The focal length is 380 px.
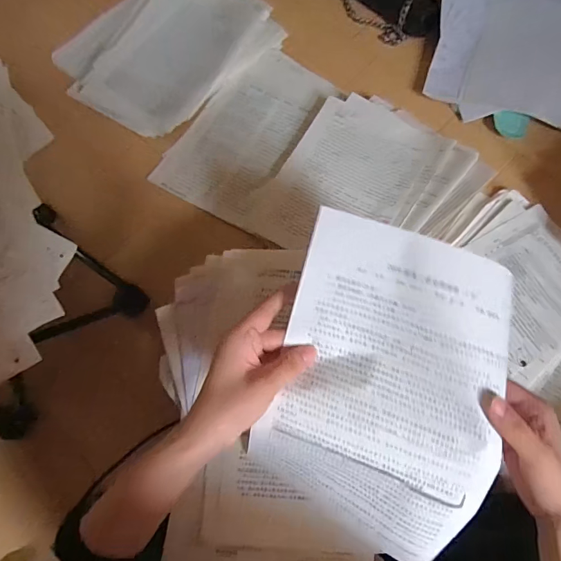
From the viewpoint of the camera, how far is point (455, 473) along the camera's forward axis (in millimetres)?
276

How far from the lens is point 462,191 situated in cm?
54.5

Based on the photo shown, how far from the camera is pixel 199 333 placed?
0.416 m

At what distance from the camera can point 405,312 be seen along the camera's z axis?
0.937 feet

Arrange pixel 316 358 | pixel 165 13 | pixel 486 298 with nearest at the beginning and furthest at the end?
pixel 486 298 → pixel 316 358 → pixel 165 13

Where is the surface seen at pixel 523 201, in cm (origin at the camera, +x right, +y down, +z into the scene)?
(37.7, -12.3, 56.1)

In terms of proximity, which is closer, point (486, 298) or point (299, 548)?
point (486, 298)

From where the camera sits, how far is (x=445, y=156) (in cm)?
56.4

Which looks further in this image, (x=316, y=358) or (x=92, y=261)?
(x=92, y=261)

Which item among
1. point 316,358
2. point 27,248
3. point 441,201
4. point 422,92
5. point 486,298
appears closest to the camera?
point 486,298

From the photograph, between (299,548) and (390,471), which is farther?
(299,548)

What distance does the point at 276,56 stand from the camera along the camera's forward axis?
2.334ft

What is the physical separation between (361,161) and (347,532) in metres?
0.501

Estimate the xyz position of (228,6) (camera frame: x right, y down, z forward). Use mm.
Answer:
(-87, -488, 732)

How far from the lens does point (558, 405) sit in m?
0.480

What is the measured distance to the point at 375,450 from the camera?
286 mm

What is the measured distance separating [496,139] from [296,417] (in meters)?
0.574

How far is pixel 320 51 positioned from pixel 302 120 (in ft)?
0.497

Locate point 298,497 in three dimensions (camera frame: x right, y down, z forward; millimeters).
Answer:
(18, 207, 353)

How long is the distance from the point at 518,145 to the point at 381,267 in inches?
19.18

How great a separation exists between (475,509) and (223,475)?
0.227 meters

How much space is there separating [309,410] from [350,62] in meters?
0.652

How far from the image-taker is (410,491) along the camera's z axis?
28.6 cm
